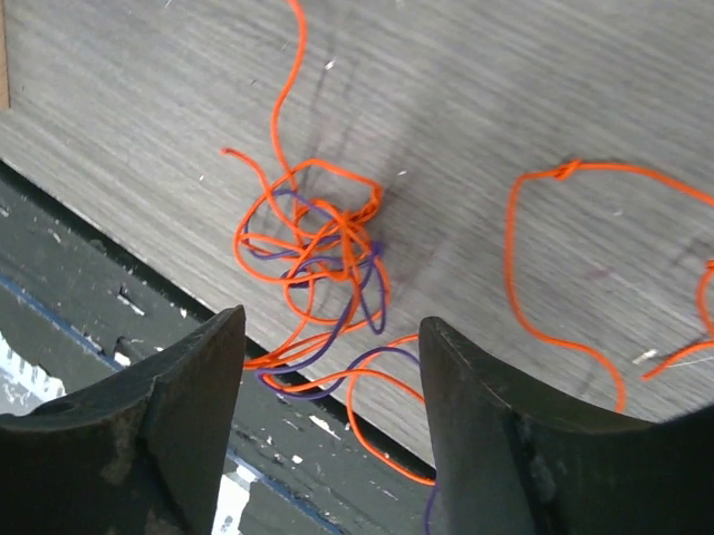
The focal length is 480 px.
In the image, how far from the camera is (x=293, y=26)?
18.4 cm

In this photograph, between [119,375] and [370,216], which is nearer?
[119,375]

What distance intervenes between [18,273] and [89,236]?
6.5cm

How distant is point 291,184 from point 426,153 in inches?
2.31

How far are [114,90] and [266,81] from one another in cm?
8.0

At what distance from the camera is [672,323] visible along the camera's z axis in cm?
17.1

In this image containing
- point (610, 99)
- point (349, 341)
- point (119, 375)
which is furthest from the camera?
point (349, 341)

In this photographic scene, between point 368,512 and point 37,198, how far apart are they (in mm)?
244

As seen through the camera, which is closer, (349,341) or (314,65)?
(314,65)

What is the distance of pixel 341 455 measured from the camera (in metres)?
0.236

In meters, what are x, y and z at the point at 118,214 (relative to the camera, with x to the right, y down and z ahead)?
(-0.121, -0.027, 0.240)

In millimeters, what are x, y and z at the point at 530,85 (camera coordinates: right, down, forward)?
(58, -61, 164)

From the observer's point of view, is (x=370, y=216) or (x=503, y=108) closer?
(x=503, y=108)

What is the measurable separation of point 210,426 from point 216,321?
31mm

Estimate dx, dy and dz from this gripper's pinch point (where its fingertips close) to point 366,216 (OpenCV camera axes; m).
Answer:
(0.012, -0.038, 0.043)

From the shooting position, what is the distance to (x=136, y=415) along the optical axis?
70 millimetres

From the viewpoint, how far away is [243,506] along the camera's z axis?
0.868 ft

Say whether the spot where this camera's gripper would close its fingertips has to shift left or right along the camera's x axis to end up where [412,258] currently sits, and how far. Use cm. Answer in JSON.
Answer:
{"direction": "right", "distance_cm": 3.1}

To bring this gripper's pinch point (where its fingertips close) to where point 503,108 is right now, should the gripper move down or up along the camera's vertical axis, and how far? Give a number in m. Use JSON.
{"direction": "up", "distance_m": 0.073}

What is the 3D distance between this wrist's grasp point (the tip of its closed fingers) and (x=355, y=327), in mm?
63

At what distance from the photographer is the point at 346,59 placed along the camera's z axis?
182 mm

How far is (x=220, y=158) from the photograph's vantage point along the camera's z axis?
21.1 centimetres

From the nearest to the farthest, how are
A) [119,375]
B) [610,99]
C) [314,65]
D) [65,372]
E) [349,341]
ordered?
[119,375] → [610,99] → [314,65] → [349,341] → [65,372]

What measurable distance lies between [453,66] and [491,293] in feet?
0.279

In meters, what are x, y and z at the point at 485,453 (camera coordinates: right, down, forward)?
(0.022, 0.031, 0.082)

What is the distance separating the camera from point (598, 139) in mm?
162

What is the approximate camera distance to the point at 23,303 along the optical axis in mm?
280
